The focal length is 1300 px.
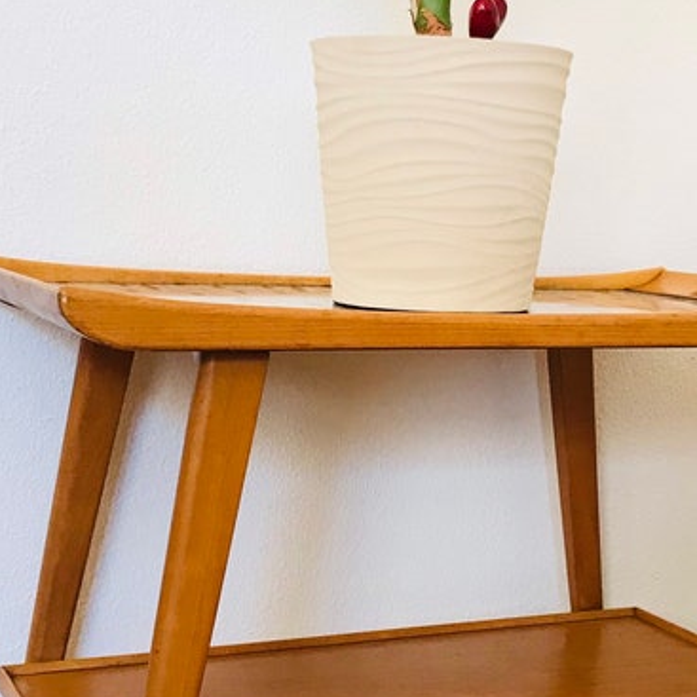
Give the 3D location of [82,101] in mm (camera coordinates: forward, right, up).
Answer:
(1043, -213, 197)

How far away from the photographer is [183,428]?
109 cm

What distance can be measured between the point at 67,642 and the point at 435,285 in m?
0.44

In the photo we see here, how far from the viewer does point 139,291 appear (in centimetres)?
91

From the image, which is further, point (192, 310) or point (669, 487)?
point (669, 487)

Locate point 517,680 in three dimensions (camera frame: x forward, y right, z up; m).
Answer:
(0.99, 0.13, -0.26)

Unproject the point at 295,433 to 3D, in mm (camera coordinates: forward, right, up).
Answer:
(1135, -46, -75)

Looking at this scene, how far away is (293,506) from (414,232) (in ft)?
1.24

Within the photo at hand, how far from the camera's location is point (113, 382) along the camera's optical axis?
968mm

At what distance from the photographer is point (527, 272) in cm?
88

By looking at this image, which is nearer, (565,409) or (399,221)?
(399,221)

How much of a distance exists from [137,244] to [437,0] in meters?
0.34

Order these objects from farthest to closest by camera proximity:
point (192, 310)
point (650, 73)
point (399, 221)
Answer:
point (650, 73)
point (399, 221)
point (192, 310)

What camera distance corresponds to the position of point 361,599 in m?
1.17

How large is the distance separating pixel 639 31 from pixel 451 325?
0.60 meters

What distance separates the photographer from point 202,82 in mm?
1081

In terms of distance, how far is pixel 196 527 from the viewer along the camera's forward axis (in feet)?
2.50

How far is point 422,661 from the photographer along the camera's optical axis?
104 cm

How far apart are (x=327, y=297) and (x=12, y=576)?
1.13 ft

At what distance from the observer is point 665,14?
49.6 inches

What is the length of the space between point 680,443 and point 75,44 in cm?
70

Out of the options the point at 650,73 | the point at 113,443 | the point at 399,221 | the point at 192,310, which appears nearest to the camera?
the point at 192,310
